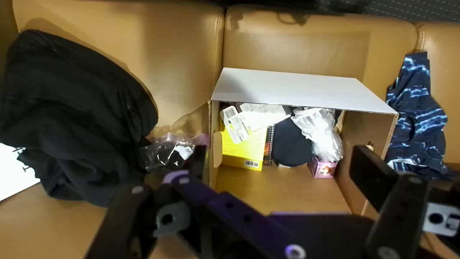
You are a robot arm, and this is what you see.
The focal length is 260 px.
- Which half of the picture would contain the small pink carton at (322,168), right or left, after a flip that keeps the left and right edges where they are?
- Right.
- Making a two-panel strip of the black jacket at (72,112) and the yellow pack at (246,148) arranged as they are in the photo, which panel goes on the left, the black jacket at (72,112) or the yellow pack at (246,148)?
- The black jacket.
